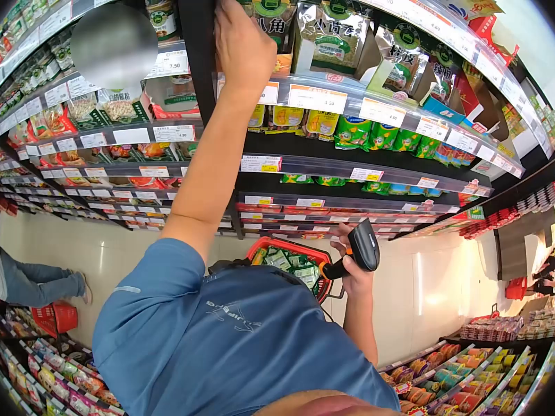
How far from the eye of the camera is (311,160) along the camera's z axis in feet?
1.708

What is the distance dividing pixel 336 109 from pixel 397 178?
0.557 m

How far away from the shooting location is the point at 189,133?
1.264ft

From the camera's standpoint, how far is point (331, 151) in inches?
22.92

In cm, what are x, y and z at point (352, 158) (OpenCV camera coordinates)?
(23.4, -15.5, 62.4)

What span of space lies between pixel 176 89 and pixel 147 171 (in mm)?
273

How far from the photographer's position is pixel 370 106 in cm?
31.4

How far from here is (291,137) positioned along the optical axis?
554 millimetres

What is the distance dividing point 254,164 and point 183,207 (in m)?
0.260

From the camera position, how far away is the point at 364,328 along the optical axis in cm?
38.0

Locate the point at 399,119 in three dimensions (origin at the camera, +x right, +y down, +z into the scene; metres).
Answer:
(0.229, -0.163, 0.327)

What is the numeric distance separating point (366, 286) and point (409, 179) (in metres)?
0.585

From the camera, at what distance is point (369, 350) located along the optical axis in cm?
36.8

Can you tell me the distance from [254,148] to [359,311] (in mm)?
474

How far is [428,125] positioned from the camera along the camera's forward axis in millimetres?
326

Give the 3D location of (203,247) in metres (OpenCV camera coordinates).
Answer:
(-0.116, 0.063, 0.319)

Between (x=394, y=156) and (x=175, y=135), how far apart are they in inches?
25.15

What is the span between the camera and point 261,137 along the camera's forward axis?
1.765ft
